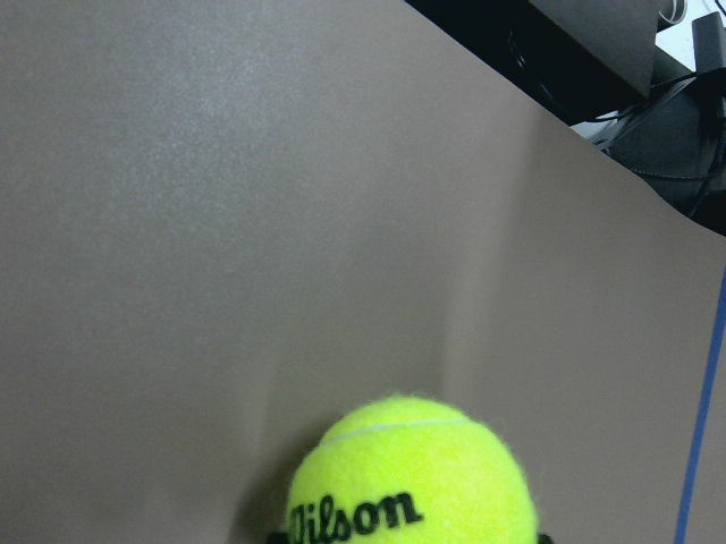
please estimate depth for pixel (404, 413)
14.3 centimeters.
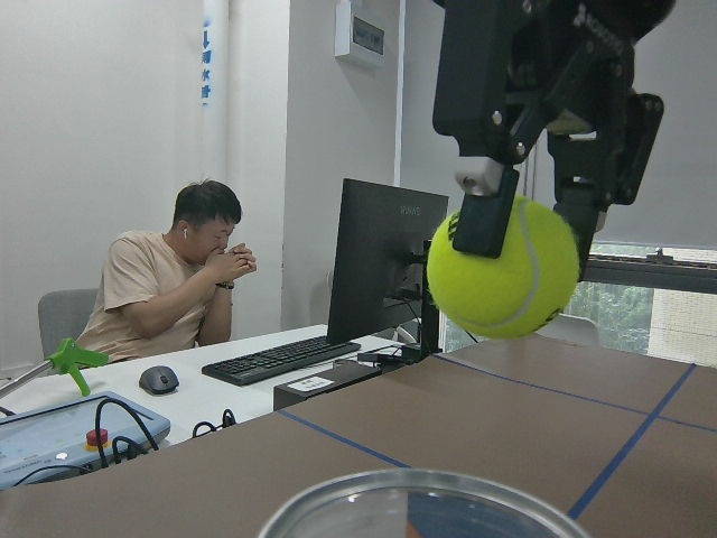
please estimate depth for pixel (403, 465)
59.5 centimeters.
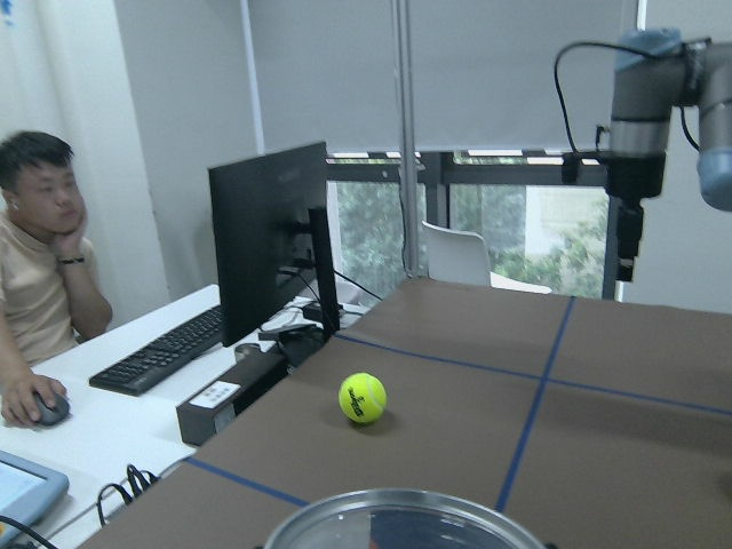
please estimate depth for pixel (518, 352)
84.4 centimeters.
